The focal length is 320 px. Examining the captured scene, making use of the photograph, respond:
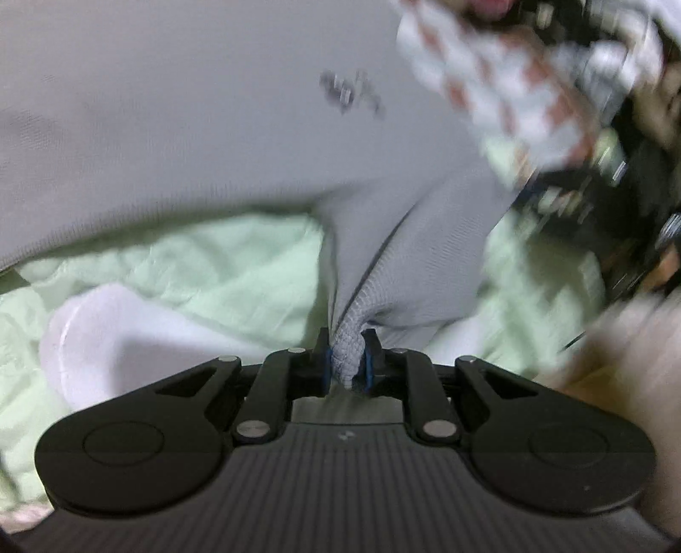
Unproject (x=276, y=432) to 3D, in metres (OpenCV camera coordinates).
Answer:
(-0.015, 0.035, 0.065)

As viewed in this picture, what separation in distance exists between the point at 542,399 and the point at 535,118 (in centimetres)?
77.2

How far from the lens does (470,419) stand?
0.077 m

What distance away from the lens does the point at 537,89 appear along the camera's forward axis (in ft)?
1.965

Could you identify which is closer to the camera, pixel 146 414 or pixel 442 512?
pixel 442 512

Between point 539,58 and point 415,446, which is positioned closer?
point 415,446

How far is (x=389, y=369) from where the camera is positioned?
10.0 centimetres

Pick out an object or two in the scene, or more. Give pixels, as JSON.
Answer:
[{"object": "white sock", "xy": [97, 335]}]

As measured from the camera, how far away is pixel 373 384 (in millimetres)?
96

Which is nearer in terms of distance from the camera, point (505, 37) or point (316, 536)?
point (316, 536)

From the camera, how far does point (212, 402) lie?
0.074 metres

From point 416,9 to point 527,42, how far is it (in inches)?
16.27

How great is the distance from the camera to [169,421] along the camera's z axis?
0.203 ft

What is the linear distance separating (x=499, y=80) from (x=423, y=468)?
77.5 cm

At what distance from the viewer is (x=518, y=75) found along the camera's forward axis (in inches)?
24.23

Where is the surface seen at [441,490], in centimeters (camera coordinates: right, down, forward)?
(1.8, 3.9, 4.7)

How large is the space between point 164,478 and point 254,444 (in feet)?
0.072

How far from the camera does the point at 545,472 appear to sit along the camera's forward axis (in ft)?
0.149
